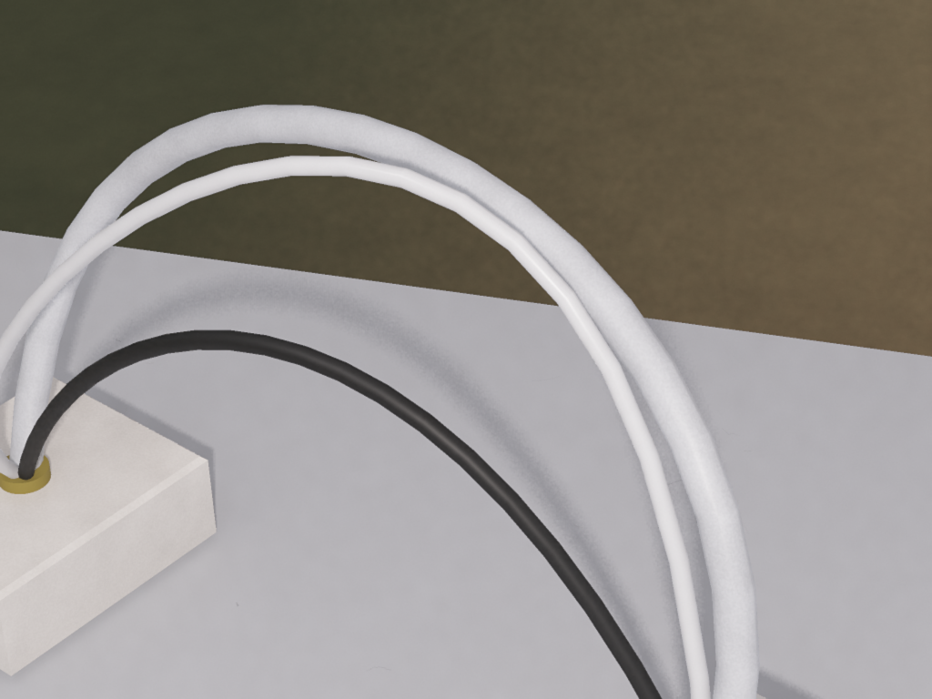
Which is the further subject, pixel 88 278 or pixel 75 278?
pixel 88 278

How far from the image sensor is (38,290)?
2.674ft

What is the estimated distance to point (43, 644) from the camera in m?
0.913

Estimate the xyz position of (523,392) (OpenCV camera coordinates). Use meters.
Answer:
(0.023, 0.017, 1.035)

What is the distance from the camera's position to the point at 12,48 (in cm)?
296.5

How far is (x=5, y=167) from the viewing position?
2.751 metres

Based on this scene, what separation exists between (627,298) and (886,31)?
7.445 feet

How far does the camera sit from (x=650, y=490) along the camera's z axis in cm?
71.8

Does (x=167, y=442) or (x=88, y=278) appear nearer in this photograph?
(x=167, y=442)

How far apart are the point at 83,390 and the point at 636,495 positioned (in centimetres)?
24.7

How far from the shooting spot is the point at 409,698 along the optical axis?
0.893 metres

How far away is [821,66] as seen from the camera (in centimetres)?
286.3

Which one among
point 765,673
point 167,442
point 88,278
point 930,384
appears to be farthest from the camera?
point 88,278

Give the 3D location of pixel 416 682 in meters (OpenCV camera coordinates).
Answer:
(-0.017, 0.115, 0.899)

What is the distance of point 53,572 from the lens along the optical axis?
0.904 metres

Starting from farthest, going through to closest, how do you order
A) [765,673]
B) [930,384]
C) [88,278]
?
1. [88,278]
2. [930,384]
3. [765,673]

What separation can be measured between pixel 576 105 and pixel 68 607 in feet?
6.390

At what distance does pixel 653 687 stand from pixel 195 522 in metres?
0.266

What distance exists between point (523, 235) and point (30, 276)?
43.0cm

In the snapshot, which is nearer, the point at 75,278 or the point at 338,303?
the point at 75,278

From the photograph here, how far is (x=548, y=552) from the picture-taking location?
0.724 metres

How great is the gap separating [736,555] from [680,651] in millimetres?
204

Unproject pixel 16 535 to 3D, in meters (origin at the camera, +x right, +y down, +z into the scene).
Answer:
(-0.157, 0.065, 0.913)
